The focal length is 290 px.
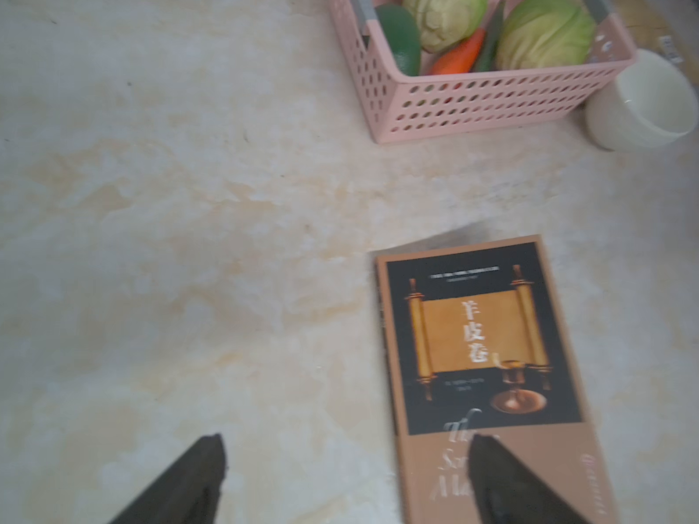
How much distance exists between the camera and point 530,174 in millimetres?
361

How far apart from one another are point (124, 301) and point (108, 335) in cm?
2.6

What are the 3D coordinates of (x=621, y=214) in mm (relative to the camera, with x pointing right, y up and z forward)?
(325, 53, 375)

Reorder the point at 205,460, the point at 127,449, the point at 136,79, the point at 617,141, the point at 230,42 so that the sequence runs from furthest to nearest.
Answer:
the point at 617,141, the point at 230,42, the point at 136,79, the point at 127,449, the point at 205,460

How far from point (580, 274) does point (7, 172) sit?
1.802 feet

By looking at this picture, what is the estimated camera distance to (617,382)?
11.97 inches

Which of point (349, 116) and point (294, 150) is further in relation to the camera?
point (349, 116)

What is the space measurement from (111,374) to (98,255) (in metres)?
0.090

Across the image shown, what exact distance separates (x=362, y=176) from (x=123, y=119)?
233 mm

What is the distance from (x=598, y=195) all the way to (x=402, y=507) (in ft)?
1.283

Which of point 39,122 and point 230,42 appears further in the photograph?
point 230,42

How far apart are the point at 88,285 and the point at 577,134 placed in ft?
1.820

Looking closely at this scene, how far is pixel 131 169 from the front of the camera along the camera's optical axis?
25.6 cm

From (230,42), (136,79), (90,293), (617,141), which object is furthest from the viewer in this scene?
(617,141)

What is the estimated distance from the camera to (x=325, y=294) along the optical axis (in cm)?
26.5

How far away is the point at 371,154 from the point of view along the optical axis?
0.319 m

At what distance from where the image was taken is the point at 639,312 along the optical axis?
13.26 inches

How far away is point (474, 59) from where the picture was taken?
345mm

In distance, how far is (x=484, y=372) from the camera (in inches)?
9.36

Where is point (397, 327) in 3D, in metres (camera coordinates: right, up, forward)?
(0.040, -0.052, 0.251)

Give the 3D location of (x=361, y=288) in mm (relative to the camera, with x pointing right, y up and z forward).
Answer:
(10, -24, 274)

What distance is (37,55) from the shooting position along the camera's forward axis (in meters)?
0.264

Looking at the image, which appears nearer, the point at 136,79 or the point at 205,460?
the point at 205,460
